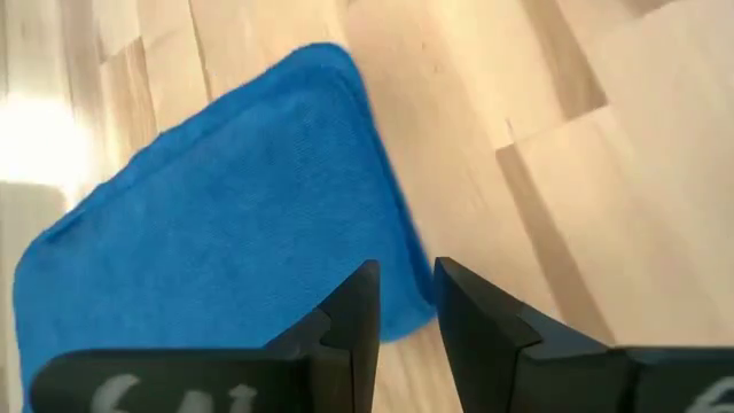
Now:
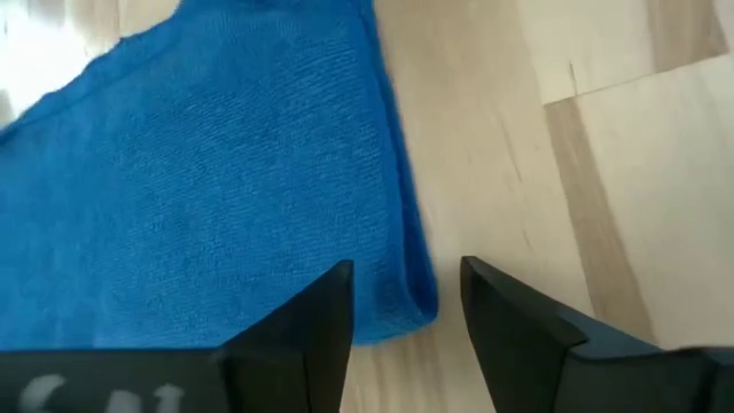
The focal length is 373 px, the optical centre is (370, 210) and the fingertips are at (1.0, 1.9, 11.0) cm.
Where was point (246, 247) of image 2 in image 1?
[288, 282]
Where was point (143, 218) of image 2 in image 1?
[199, 273]
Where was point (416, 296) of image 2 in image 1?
[424, 295]
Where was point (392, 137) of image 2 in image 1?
[389, 187]
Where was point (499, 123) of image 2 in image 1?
[465, 167]
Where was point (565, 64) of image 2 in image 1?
[504, 119]
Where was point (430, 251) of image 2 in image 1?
[429, 265]
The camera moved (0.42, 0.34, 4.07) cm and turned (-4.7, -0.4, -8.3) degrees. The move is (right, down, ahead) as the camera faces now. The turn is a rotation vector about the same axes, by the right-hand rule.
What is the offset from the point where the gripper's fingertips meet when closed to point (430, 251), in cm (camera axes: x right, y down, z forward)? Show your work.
Same point in image 1: (429, 265)
Lens distortion: small
Without the rotation = (429, 265) rotated by (4.7, 0.4, 8.3) degrees = (425, 242)
Parallax in y = 242 − 251 = -9 px, too small to triangulate
Estimated depth ≈ 12.2 cm
Right of the camera = (x − centre x) × depth ÷ focal length = (430 − 370) × 12.2 ÷ 373 = 2.0 cm
Down from the camera = (y − centre y) × depth ÷ focal length = (251 − 210) × 12.2 ÷ 373 = 1.3 cm
Offset = (right, down, depth) − fingertips = (2.0, 1.3, 12.2) − (1.0, 1.9, 11.0) = (1.0, -0.6, 1.2) cm
Between the fingers? maybe
